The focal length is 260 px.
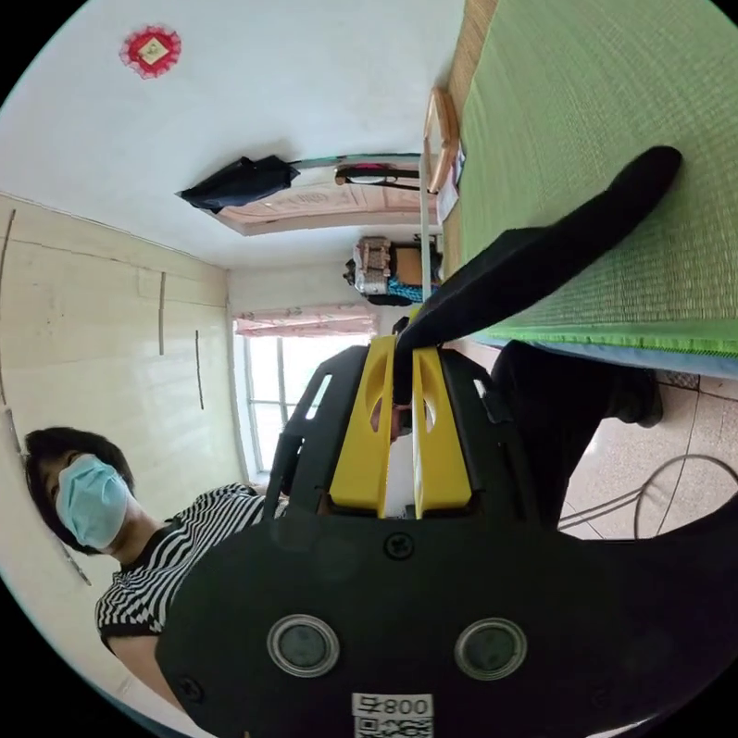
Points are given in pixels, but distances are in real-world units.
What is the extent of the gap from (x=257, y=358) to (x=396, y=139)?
15.944 ft

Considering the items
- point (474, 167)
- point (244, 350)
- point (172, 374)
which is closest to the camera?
point (474, 167)

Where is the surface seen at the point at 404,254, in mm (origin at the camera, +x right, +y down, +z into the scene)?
(483, -1639, 3515)

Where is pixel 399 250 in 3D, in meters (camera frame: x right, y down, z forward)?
(0.415, -1.695, 3.515)

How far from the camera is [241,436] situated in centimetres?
545.5

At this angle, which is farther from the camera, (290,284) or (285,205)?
(290,284)

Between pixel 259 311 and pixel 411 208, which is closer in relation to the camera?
pixel 411 208

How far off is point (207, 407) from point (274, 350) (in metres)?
1.77

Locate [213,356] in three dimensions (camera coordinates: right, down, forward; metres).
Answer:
(-3.115, -0.208, 4.798)

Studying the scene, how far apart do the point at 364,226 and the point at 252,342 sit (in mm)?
3471

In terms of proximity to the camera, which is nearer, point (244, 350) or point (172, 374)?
point (172, 374)

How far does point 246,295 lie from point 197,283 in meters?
1.02

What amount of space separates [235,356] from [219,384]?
0.68 m

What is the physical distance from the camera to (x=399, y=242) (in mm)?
3608

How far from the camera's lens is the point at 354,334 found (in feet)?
15.30

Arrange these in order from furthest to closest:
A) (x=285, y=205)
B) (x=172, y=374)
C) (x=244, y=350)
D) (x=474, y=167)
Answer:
(x=244, y=350), (x=172, y=374), (x=285, y=205), (x=474, y=167)

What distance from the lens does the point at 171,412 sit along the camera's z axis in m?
3.84

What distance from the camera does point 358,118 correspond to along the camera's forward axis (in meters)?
1.21

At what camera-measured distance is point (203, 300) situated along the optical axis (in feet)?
14.36

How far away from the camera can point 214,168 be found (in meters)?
1.61

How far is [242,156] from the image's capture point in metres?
1.50

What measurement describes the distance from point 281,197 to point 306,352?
309.9 cm

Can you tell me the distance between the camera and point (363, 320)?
456.7 centimetres
